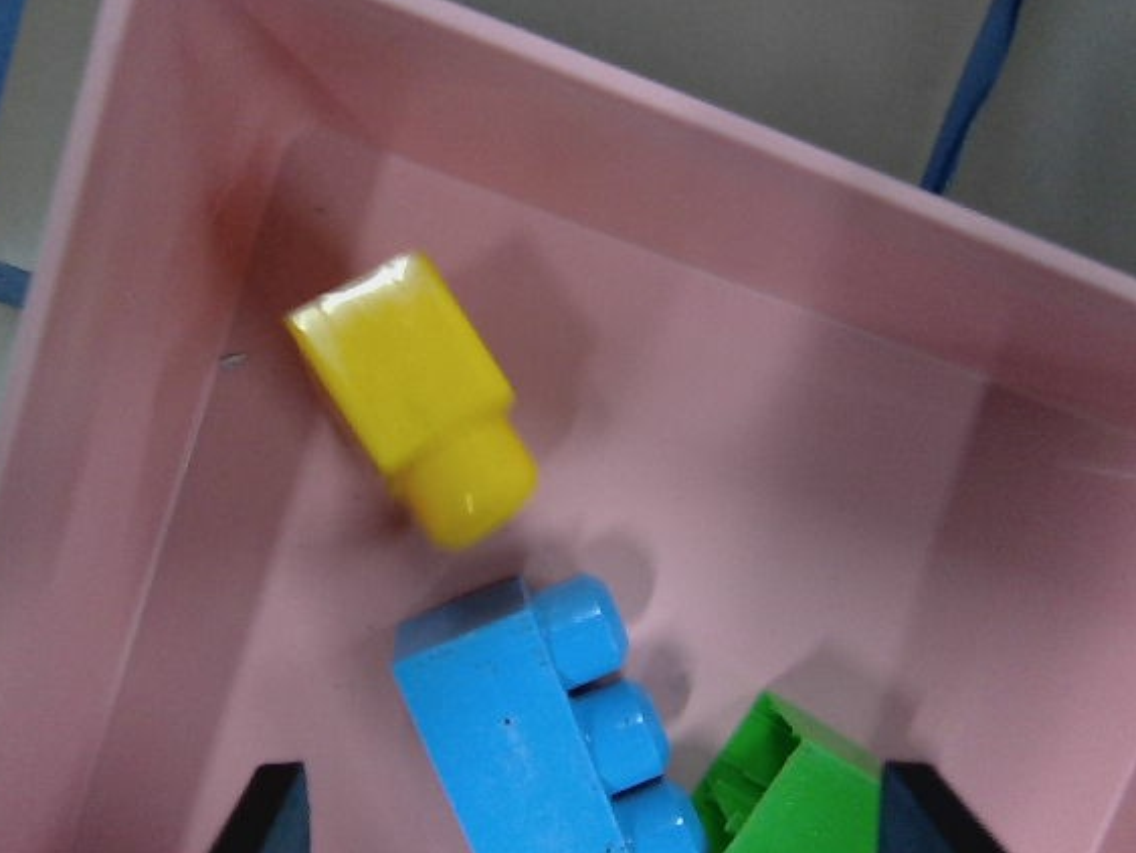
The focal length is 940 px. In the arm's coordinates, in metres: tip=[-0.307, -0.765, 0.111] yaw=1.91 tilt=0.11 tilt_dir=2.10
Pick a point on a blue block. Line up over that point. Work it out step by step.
Blue block: at (548, 756)
Spot straight below the gripper: (549, 643)
Gap right in the image ≈ -0.001 m
Gap up in the image ≈ -0.029 m
Image right, in the arm's axes = (cos(yaw), sin(yaw)) = (cos(1.91), sin(1.91)) = (-0.333, 0.943)
Image up, in the arm's axes = (-sin(yaw), cos(yaw)) = (-0.943, -0.333)
Move = gap right · image right + gap up · image up = -0.001 · (-0.333, 0.943) + (-0.029) · (-0.943, -0.333) = (0.028, 0.009) m
Goal = tip + move = (-0.307, -0.765) + (0.028, 0.009) = (-0.279, -0.756) m
Length of the move = √(0.028² + 0.009²) = 0.029 m
Lined up before the move (within 0.02 m)? 0.029 ≥ 0.02, so no
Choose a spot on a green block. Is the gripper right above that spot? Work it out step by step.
Green block: at (787, 799)
Spot straight below the gripper: (549, 643)
Gap right in the image ≈ 0.062 m
Gap up in the image ≈ -0.046 m
Image right, in the arm's axes = (cos(yaw), sin(yaw)) = (cos(1.91), sin(1.91)) = (-0.333, 0.943)
Image up, in the arm's axes = (-sin(yaw), cos(yaw)) = (-0.943, -0.333)
Move = gap right · image right + gap up · image up = 0.062 · (-0.333, 0.943) + (-0.046) · (-0.943, -0.333) = (0.023, 0.074) m
Goal = tip + move = (-0.307, -0.765) + (0.023, 0.074) = (-0.284, -0.691) m
Length of the move = √(0.023² + 0.074²) = 0.077 m
Lined up (within 0.02 m)? 0.077 ≥ 0.02, so no
